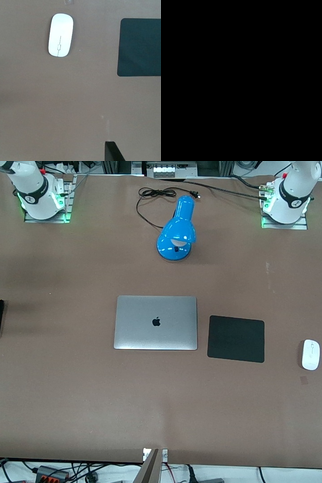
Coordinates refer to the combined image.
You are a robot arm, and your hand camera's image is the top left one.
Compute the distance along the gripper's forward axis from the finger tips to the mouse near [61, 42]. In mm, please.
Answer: 361
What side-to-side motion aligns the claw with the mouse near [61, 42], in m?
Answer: 0.011 to the right
